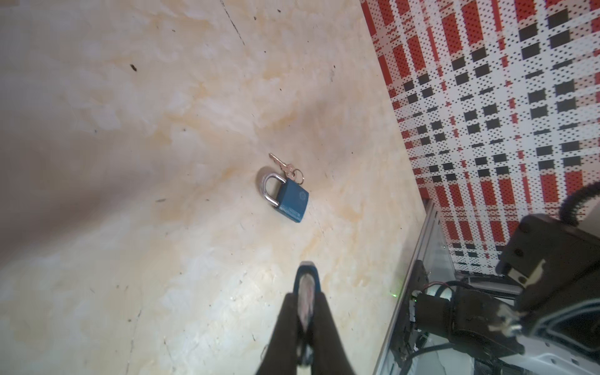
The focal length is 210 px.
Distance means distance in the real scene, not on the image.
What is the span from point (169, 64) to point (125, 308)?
0.176 m

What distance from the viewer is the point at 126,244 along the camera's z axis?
0.145 metres

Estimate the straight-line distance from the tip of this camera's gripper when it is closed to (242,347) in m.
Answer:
0.143

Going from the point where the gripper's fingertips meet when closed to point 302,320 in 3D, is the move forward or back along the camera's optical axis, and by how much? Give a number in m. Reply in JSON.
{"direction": "back", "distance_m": 0.017}

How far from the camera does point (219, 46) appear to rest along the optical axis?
0.208 metres

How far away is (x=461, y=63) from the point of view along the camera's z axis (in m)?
0.441

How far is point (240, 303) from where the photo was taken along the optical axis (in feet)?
0.642

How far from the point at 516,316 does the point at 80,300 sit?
261 mm

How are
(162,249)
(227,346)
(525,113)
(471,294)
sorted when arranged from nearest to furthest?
(162,249) → (227,346) → (471,294) → (525,113)

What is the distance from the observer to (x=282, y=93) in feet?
0.855

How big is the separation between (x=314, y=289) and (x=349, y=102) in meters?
0.332

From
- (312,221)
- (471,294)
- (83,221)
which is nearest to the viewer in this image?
(83,221)

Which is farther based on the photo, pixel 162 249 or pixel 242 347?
pixel 242 347

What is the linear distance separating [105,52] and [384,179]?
1.354ft

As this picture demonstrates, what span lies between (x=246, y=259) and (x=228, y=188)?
6.7cm

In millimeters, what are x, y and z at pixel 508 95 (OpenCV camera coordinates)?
(411, -170, 424)

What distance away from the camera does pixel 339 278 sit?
297mm

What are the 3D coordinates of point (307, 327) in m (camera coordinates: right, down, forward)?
(0.001, 0.047, 0.075)

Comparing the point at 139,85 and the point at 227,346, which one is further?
the point at 227,346

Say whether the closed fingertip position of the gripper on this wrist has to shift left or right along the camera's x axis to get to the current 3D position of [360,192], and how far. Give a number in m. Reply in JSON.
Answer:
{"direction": "right", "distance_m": 0.096}

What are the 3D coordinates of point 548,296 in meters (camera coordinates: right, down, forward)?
(0.144, 0.061, 0.124)

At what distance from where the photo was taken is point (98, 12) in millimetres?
148

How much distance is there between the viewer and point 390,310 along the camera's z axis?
38.4cm

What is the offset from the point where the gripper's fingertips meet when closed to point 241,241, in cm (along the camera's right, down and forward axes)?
(-6.0, -0.1, 10.9)

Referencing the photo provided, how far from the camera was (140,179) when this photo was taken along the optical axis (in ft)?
0.506

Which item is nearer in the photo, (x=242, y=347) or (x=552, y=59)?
(x=242, y=347)
